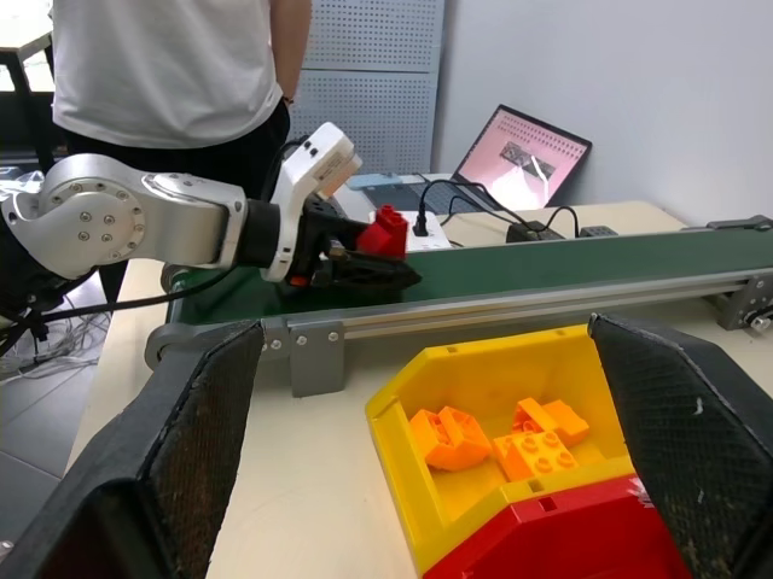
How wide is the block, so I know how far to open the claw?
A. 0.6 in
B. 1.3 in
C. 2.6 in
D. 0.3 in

B. 1.3 in

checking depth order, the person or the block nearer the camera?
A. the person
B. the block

B. the block

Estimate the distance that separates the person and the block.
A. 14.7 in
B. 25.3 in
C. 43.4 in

B. 25.3 in

